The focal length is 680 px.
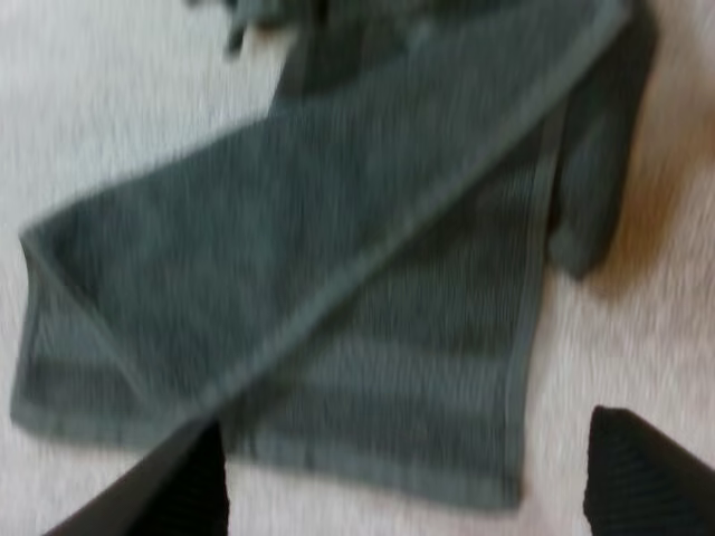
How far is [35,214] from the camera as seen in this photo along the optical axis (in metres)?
0.400

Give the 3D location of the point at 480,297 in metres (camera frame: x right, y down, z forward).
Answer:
(0.053, 0.009, 0.314)

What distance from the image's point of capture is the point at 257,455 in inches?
13.42

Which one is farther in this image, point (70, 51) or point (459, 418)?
point (70, 51)

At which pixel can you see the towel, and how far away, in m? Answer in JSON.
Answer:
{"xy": [336, 280], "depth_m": 0.337}

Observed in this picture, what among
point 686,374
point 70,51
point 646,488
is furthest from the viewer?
point 70,51

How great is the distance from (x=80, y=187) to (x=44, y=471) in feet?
0.527

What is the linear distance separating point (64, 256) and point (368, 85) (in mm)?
192

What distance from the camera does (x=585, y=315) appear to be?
0.990 ft

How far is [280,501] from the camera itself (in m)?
0.336

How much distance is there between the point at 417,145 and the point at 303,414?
0.142m

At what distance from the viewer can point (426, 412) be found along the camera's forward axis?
1.041 feet

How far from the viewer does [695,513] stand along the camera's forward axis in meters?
0.080

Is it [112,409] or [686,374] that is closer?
[686,374]

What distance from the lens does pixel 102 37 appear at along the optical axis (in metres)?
0.398

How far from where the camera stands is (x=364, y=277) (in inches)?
13.09

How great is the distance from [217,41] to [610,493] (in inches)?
13.29

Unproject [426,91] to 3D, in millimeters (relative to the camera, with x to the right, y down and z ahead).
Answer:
(28, -88, 319)
